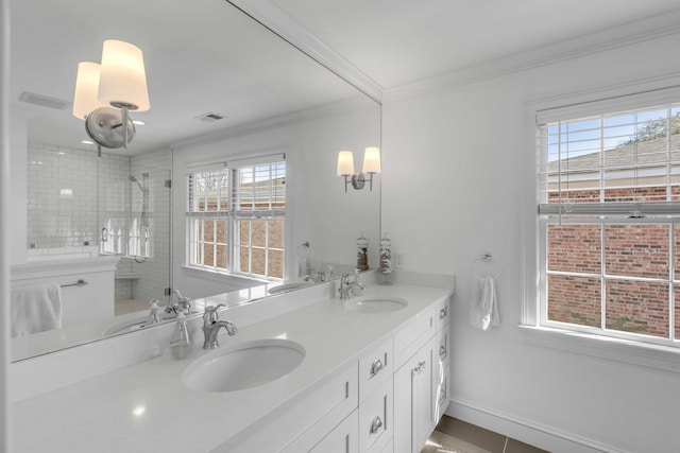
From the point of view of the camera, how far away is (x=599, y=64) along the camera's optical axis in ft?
6.15

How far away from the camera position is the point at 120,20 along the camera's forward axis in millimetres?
1082

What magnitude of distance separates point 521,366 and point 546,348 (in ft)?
0.66

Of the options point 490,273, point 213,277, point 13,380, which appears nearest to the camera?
point 13,380

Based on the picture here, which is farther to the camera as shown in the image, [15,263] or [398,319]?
[398,319]

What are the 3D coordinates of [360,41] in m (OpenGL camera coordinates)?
(0.12, 1.08, -1.93)

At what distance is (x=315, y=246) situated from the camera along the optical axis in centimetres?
207

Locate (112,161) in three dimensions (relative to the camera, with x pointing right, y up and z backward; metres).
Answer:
(-0.76, 0.22, -1.11)

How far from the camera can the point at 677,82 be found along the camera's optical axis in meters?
1.69

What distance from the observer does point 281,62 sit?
1.80 metres

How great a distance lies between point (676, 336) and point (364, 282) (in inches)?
73.3

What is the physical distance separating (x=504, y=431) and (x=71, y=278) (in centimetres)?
249

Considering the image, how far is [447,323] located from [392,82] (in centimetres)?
179

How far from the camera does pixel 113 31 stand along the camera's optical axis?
1062 mm

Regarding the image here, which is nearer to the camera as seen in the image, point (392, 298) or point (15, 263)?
point (15, 263)

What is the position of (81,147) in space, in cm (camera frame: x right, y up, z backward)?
(-81, 25, -104)

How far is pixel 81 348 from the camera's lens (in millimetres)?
1013

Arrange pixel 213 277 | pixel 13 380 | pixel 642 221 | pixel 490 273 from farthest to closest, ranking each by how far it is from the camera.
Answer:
pixel 490 273 > pixel 642 221 > pixel 213 277 > pixel 13 380

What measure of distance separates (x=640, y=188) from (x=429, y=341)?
143 centimetres

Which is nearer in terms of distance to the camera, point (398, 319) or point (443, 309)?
point (398, 319)

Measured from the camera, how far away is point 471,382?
2289mm

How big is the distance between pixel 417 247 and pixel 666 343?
1.45 m

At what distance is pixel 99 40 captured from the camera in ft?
3.41
